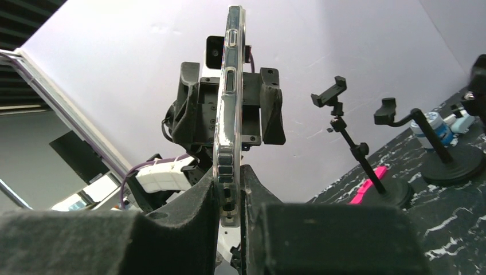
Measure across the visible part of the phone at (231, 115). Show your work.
Real size: about 1.2 cm
Edges: (216, 115), (240, 116)
Size in pixels = sqrt((240 - 216)^2 + (116 - 115)^2) = 24 px
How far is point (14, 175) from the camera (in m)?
3.20
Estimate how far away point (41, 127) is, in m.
3.65
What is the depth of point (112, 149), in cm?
81.4
